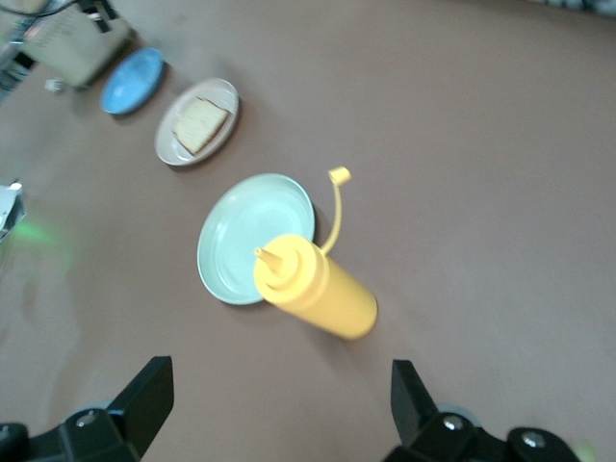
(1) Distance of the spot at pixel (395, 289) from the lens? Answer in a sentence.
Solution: The spot at pixel (395, 289) appears at a camera distance of 0.432 m.
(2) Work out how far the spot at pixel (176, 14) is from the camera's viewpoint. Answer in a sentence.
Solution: Along the camera's viewing axis, the spot at pixel (176, 14) is 1.017 m out.
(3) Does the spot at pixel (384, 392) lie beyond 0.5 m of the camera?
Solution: no
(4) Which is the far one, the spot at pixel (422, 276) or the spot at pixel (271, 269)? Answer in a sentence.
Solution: Of the pair the spot at pixel (422, 276) and the spot at pixel (271, 269), the one farther out is the spot at pixel (422, 276).
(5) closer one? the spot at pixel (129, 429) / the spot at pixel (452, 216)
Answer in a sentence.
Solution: Checking the spot at pixel (129, 429) against the spot at pixel (452, 216), the one with less depth is the spot at pixel (129, 429).
